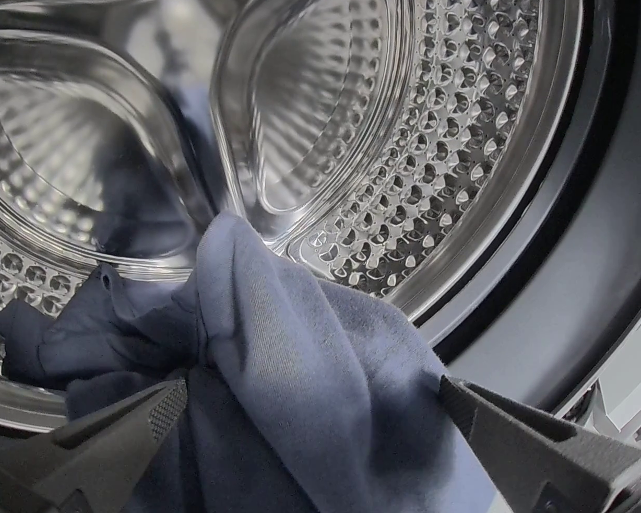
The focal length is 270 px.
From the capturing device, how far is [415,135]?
0.284 m

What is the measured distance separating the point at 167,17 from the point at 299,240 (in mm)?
282

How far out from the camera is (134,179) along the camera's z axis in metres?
0.222

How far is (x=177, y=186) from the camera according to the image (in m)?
0.244

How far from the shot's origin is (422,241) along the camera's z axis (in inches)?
10.42

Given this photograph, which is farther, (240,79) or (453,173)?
(453,173)

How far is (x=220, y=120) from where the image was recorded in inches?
8.84

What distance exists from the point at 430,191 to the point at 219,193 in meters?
0.219

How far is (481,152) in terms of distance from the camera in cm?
22.5

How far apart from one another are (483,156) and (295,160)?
0.206 m

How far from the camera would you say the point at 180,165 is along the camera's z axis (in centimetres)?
23.0

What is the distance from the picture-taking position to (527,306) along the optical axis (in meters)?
0.225

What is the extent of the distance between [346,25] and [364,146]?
148 mm

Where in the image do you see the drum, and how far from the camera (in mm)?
(423, 86), 262 mm

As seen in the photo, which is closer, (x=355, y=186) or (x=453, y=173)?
(x=453, y=173)

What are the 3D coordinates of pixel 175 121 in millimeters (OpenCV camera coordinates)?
(-128, -119, 205)

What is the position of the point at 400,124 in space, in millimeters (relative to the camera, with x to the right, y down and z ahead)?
(98, -159, 301)

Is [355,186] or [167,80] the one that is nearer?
[167,80]
